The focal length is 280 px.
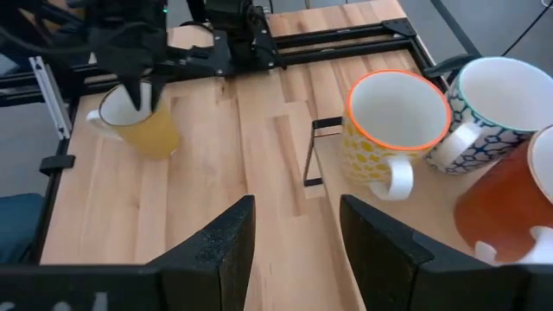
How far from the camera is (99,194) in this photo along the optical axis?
0.484 meters

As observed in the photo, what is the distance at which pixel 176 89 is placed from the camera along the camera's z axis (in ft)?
1.955

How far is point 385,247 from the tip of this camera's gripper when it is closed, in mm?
41

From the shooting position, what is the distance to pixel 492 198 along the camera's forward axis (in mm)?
230

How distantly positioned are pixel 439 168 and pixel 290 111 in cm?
30.2

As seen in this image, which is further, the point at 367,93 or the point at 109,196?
the point at 109,196

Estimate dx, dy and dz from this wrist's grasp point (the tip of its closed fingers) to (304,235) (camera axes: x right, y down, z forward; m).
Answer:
(0.037, 0.102, 0.328)

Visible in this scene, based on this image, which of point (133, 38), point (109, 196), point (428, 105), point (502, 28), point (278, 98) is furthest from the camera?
point (502, 28)

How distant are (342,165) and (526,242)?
0.533ft

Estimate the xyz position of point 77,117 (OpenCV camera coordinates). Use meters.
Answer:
(-0.402, -0.082, 0.571)

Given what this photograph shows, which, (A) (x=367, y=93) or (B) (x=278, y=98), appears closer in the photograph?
(A) (x=367, y=93)

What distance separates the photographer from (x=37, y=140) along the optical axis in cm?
59.8

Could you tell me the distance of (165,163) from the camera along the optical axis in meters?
0.509

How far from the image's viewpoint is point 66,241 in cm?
44.7

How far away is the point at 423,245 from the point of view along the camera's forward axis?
66 millimetres

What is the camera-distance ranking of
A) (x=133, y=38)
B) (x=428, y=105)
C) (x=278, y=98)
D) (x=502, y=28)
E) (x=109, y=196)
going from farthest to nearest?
(x=502, y=28) → (x=278, y=98) → (x=109, y=196) → (x=133, y=38) → (x=428, y=105)

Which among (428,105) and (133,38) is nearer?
(428,105)

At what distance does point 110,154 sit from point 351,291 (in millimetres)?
477

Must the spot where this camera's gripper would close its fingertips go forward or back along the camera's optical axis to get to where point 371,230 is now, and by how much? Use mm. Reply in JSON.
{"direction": "back", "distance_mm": 30}

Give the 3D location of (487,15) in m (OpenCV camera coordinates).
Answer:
(1.440, -0.963, 1.880)

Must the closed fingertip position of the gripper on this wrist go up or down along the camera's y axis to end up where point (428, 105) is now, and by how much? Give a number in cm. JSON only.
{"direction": "up", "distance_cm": 6.4}

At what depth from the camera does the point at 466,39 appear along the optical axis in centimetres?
178.1

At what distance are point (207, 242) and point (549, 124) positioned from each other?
289 mm

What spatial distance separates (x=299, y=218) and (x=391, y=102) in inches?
9.86

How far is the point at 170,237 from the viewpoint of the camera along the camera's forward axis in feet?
1.457

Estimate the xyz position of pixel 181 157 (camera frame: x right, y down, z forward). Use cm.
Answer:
(-16.8, 0.0, 51.4)

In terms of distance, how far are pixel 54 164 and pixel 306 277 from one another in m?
0.486
